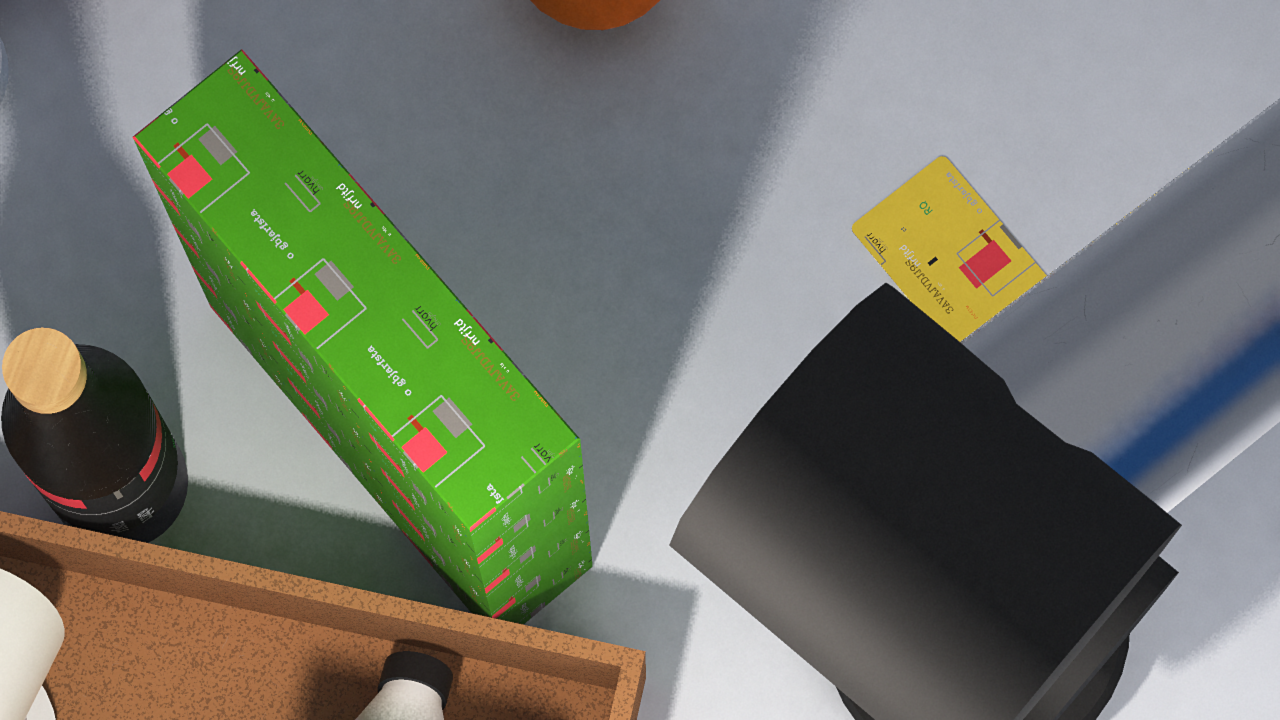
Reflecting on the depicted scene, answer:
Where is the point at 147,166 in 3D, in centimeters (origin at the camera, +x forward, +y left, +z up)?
(157.8, 18.9, 7.4)

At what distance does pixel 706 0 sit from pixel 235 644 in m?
0.356

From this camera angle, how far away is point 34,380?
1.568 meters

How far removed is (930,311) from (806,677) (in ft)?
0.562

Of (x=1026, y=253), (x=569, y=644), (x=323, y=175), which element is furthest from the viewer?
(x=1026, y=253)

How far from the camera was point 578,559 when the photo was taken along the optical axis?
5.711 ft

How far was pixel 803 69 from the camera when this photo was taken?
1834 millimetres

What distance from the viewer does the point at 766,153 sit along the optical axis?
5.989ft

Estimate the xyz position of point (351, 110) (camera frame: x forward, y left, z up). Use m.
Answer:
(1.831, 0.128, 0.111)

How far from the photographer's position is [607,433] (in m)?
1.798

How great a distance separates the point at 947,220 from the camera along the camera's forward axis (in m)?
1.817

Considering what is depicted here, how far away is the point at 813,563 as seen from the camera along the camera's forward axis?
1.125 metres

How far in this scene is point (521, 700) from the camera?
1769 mm

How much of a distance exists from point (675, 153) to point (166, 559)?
0.298 m

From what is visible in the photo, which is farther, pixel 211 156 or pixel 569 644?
pixel 569 644

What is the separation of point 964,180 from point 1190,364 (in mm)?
663

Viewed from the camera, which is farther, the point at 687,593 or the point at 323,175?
the point at 687,593
